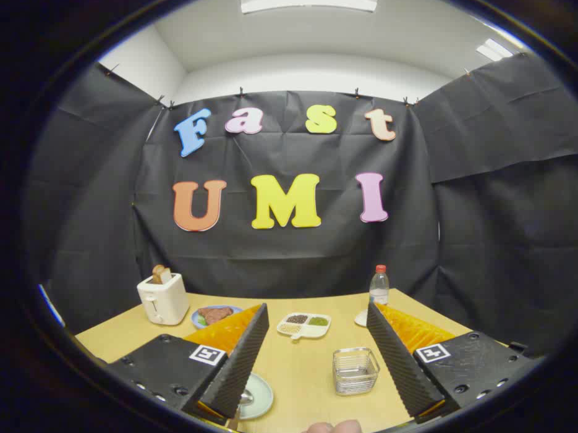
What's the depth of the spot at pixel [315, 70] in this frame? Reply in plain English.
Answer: It's 1094mm away.
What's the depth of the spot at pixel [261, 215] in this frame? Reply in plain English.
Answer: It's 964mm away.
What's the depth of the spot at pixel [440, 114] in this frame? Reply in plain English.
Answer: It's 730mm away.
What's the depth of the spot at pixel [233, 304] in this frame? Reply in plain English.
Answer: It's 723mm away.
